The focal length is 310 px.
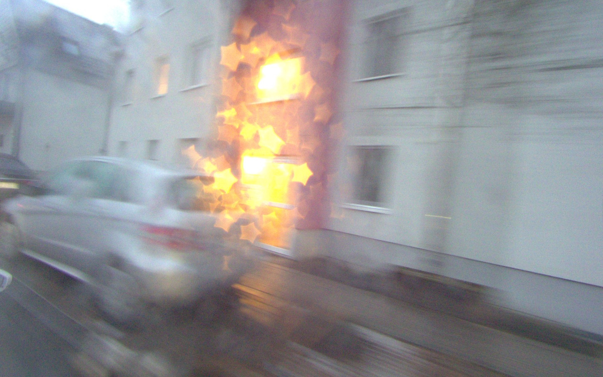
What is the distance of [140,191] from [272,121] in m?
4.66

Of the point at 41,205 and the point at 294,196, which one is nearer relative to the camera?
the point at 41,205

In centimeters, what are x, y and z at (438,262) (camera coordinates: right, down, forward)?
(246, 114, 562)

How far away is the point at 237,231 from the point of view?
11.6ft

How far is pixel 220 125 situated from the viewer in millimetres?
7924

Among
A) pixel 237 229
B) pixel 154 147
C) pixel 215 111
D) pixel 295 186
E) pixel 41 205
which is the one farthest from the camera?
pixel 154 147

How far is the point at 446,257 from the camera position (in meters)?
5.57

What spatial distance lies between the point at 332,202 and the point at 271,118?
2.42 metres

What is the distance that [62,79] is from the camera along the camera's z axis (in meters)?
16.4

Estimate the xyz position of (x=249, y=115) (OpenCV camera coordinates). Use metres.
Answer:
(-1.36, -2.01, 7.97)

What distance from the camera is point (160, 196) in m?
2.98

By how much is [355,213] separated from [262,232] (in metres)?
3.30

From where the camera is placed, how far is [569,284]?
4450mm

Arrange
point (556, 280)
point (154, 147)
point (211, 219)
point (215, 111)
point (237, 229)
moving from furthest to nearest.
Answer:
point (154, 147), point (215, 111), point (556, 280), point (237, 229), point (211, 219)

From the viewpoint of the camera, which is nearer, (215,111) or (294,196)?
(294,196)

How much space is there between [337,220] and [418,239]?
1905mm

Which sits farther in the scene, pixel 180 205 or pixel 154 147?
pixel 154 147

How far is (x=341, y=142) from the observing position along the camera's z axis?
23.5 feet

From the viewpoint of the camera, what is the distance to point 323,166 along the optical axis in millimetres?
6939

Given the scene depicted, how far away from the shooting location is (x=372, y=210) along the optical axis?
6536 millimetres

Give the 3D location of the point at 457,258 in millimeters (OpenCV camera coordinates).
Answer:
(2720, 1046, 5445)

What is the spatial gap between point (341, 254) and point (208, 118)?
4.85m

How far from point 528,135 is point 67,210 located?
21.1 feet
